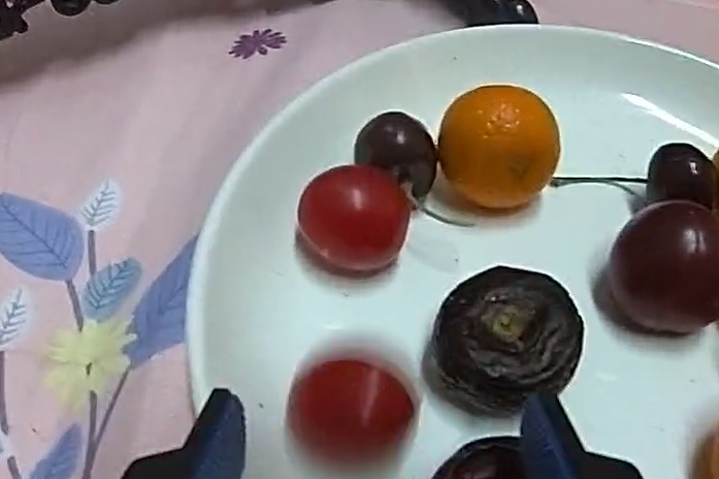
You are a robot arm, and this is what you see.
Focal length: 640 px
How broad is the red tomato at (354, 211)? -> Approximately 3.2 centimeters.
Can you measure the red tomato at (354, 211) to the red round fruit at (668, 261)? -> Approximately 9.0 centimeters.
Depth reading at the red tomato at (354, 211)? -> Approximately 17.7 centimeters.
